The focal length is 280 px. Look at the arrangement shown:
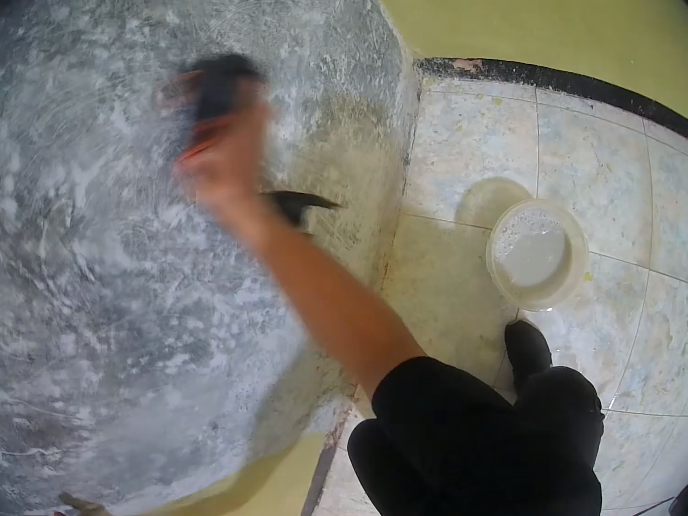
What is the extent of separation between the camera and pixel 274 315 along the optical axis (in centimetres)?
41.8

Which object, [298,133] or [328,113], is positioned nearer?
[298,133]

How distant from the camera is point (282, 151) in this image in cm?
35.6

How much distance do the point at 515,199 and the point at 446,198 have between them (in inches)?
7.35

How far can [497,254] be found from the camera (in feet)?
1.707

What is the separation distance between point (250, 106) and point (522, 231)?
0.537 metres

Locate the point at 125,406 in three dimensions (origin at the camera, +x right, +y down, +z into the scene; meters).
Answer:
(-0.249, 0.170, 0.214)

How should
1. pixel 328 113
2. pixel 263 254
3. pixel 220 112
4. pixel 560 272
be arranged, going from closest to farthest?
1. pixel 220 112
2. pixel 263 254
3. pixel 328 113
4. pixel 560 272

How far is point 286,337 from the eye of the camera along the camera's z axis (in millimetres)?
455

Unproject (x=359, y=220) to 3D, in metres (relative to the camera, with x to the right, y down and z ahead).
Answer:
(0.032, -0.078, 0.585)

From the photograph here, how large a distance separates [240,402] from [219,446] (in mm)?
94

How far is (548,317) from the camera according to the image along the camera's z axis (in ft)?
1.808

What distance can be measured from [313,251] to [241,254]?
10.9 cm

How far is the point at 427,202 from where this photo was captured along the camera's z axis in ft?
2.364

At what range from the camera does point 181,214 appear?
0.255 metres

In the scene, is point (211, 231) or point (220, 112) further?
point (211, 231)

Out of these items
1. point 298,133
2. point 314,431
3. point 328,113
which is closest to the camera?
point 298,133

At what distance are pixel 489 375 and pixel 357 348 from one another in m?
0.508

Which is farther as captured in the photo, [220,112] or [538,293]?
[538,293]

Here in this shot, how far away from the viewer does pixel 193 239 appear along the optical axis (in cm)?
27.3

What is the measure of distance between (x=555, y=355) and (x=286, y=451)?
0.699 m

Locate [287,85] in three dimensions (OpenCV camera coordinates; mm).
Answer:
(-75, -236, 325)

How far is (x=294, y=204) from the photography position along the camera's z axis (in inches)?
12.06
